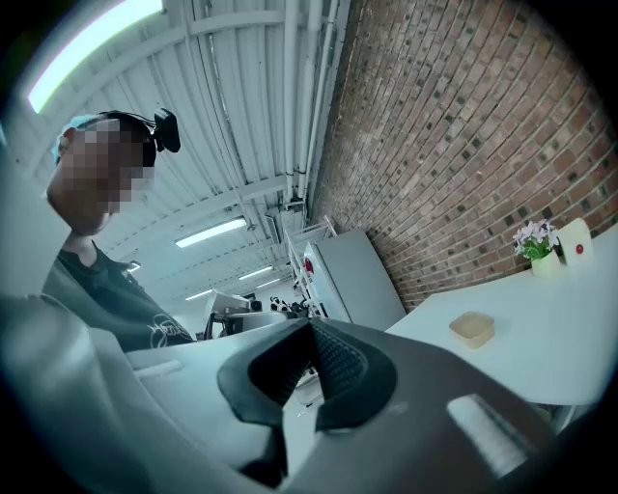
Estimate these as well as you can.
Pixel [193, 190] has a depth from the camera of 1.58 metres.
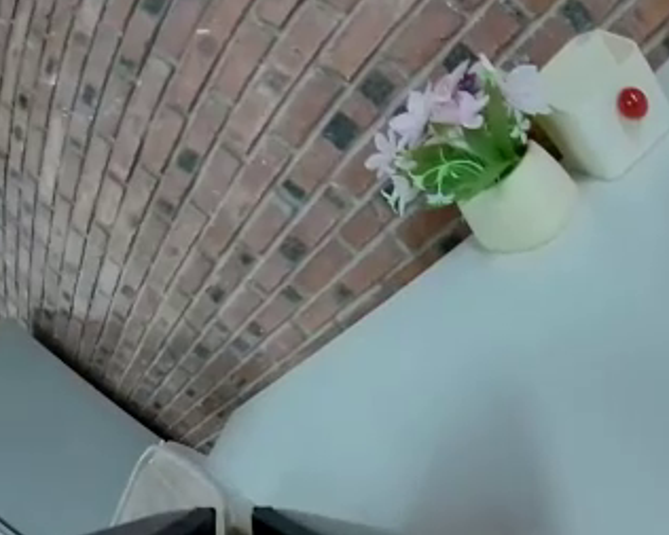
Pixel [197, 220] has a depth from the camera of 0.53 metres.
